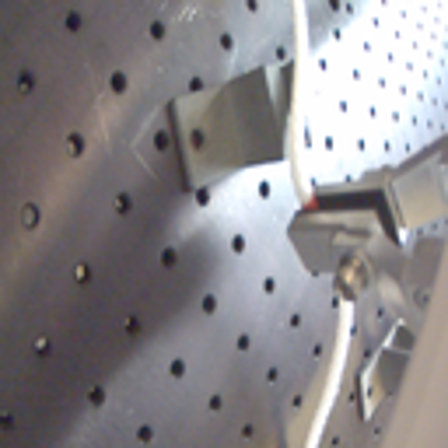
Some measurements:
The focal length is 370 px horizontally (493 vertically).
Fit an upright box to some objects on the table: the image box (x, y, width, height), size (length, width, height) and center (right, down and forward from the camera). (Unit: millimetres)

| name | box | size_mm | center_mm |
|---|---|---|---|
| metal bracket | [168, 66, 122, 123] | [52, 28, 28] | [9, -31, 146] |

